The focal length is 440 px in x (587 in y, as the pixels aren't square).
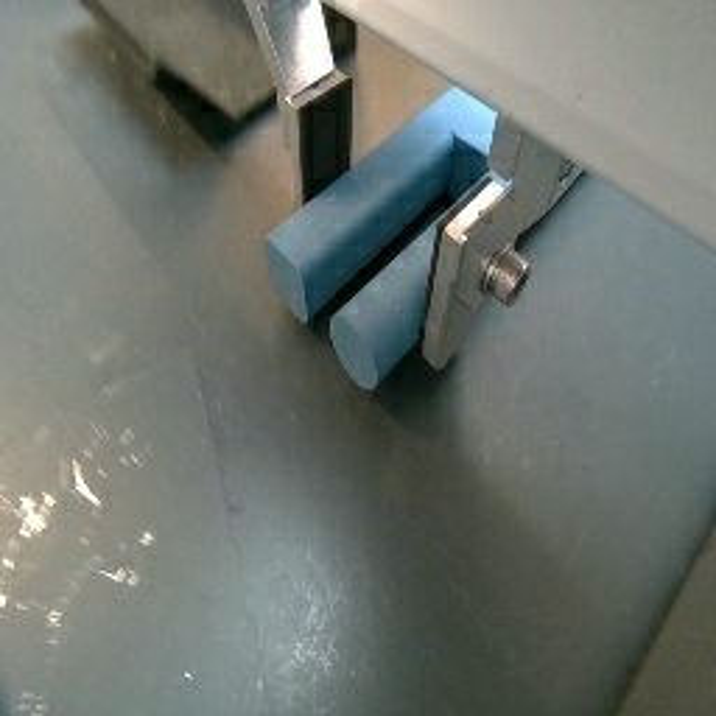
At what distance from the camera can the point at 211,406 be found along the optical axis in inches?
5.64

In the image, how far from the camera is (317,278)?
13.6 centimetres

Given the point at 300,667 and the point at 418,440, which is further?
the point at 418,440

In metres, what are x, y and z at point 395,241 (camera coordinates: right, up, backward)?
(0.018, 0.034, -0.169)

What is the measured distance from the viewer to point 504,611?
0.116 meters

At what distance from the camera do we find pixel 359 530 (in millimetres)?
126

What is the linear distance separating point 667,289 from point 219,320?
164 mm

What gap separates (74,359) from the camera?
0.152 meters

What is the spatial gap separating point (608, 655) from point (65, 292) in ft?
0.648

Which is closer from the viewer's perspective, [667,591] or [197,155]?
[667,591]

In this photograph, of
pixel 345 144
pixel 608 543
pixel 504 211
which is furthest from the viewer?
pixel 345 144

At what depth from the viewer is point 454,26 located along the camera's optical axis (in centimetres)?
6.5

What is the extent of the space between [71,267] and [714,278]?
244 mm

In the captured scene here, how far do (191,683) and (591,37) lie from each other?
12.9 centimetres

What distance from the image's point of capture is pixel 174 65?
21.0 cm

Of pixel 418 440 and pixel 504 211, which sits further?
pixel 418 440

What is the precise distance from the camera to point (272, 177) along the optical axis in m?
0.188

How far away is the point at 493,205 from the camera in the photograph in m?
0.102

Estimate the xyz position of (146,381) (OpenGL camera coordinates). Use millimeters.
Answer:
(-69, -5, -148)

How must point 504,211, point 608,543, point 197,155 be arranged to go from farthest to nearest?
1. point 197,155
2. point 608,543
3. point 504,211

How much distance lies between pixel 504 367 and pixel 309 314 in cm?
6.7

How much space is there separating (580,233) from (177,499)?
16.4 cm

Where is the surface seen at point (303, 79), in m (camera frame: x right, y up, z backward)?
(-0.014, 0.062, -0.129)
